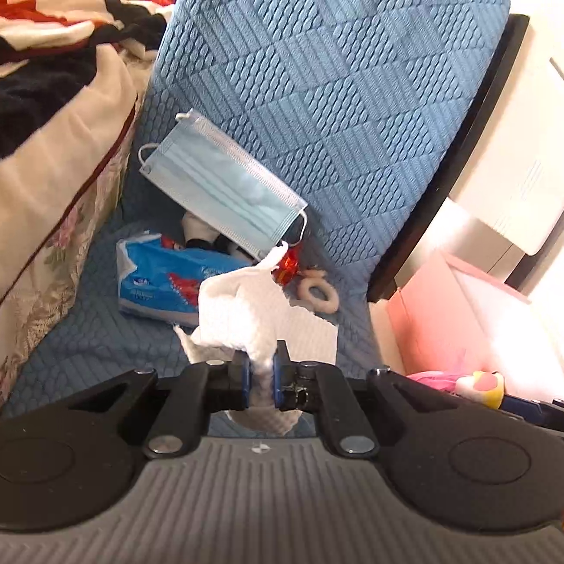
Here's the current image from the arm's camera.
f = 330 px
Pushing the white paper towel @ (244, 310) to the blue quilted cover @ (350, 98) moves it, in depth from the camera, farther
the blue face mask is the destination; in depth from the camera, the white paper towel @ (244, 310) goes farther
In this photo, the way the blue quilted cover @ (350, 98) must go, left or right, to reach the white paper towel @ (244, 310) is left.
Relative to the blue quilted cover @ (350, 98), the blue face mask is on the left in the image.
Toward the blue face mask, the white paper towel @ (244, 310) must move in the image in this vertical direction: up.
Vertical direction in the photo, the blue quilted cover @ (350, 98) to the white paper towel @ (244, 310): down.
